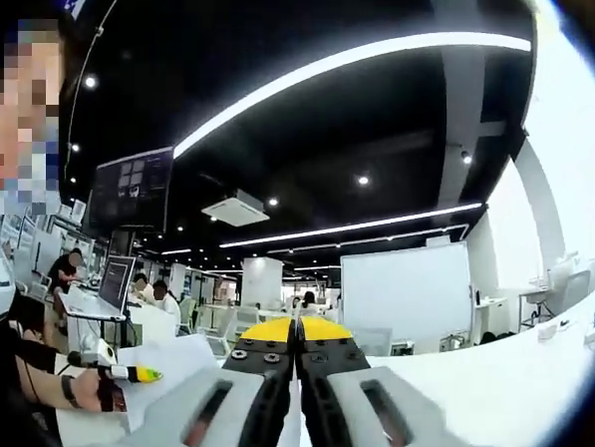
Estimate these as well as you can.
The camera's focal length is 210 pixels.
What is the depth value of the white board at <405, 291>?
1148 mm

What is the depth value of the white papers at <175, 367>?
256 mm

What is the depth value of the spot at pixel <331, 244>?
5123 mm

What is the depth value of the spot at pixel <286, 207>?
4135 mm

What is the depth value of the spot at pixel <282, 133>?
2488 mm

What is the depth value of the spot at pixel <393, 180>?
3197 mm

